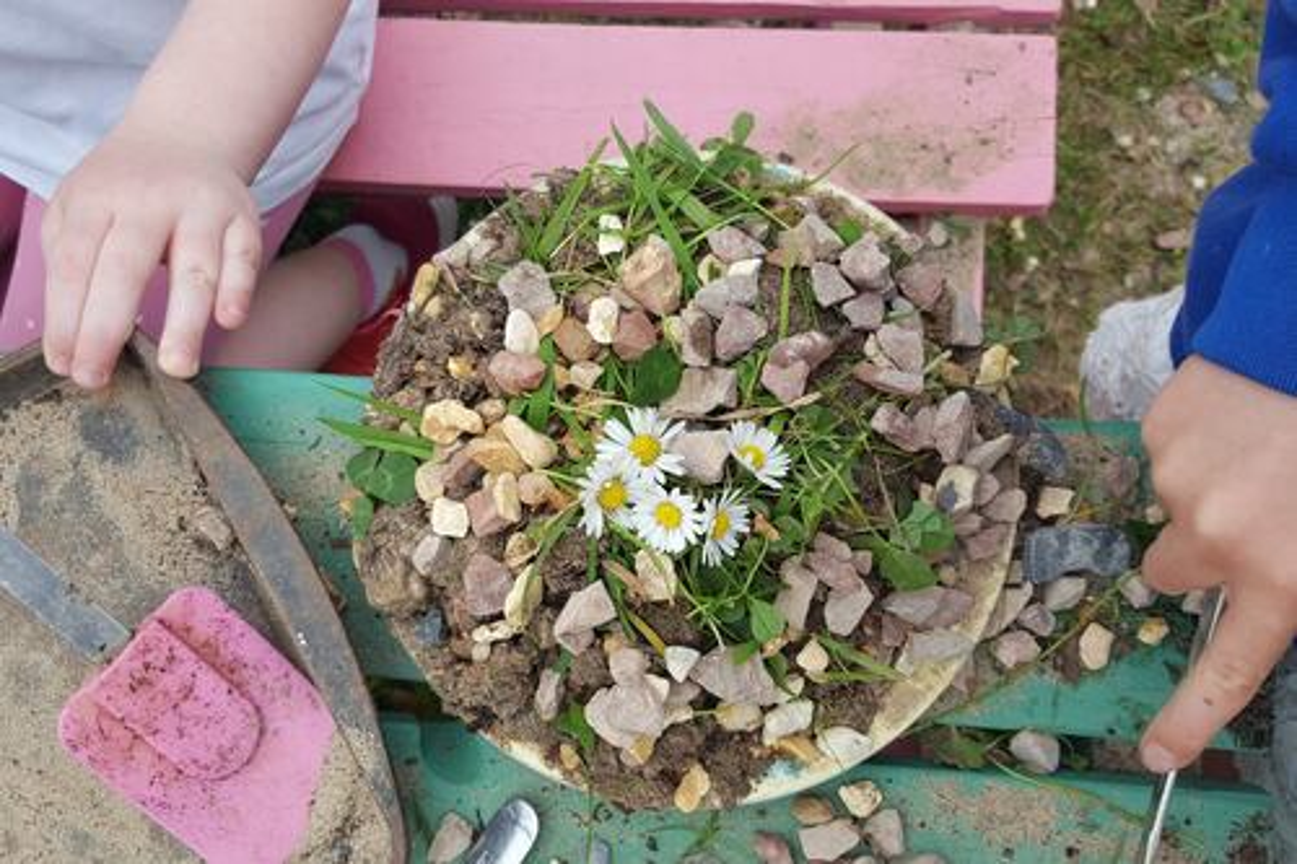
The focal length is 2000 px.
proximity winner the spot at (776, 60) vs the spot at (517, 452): the spot at (517, 452)
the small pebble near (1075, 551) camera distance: 768 millimetres
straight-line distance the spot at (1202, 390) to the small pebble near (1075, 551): 119 millimetres
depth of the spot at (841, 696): 723 millimetres
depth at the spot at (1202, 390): 668 millimetres
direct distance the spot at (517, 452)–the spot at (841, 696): 148 millimetres
